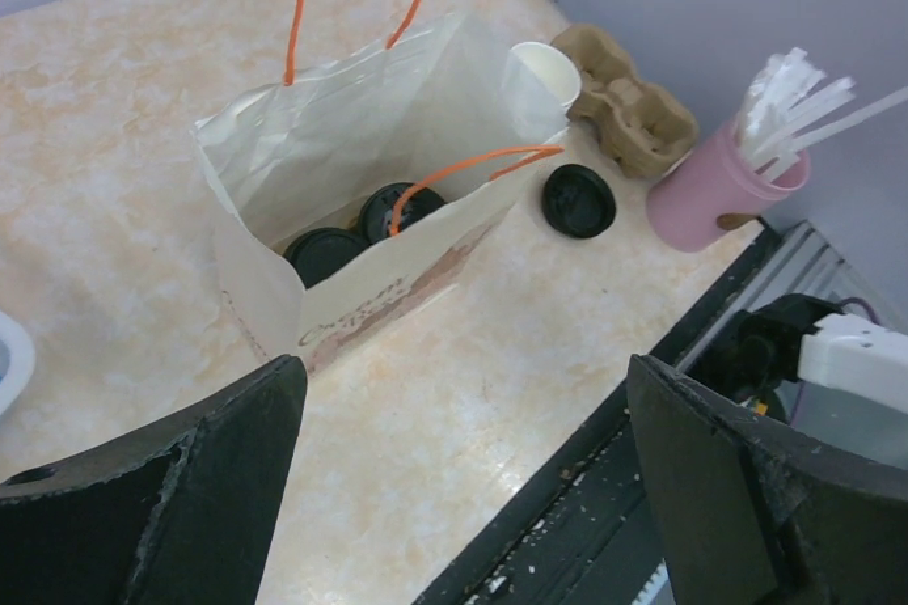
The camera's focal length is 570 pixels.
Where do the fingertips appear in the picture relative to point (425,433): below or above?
above
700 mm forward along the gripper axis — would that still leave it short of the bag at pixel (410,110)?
no
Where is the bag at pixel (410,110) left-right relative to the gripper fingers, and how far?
44 mm left
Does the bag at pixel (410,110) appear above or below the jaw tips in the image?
above
